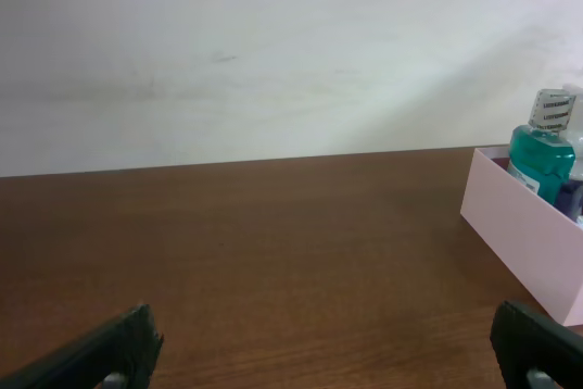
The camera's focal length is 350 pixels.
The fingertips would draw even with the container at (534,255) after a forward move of 21 cm.
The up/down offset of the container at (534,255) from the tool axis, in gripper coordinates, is 13 cm down.
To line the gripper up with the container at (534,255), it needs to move 20 cm right.
